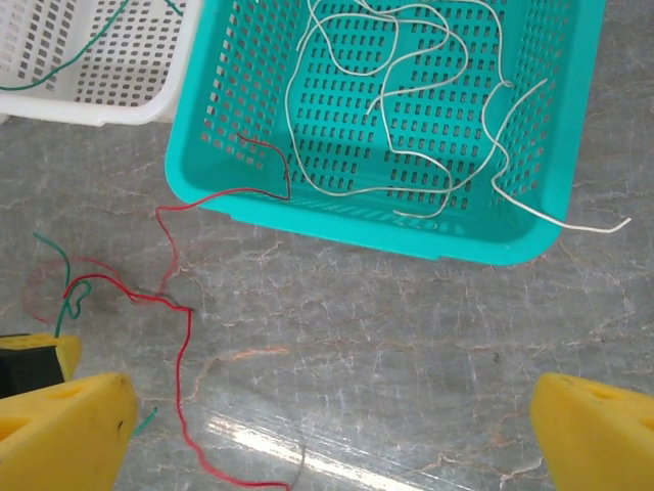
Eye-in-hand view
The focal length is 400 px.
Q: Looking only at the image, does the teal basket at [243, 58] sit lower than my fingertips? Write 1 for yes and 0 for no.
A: 0
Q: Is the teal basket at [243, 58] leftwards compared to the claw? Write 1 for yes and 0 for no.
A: 1
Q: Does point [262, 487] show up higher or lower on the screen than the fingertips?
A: lower
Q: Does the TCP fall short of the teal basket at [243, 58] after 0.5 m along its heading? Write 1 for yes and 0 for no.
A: 0
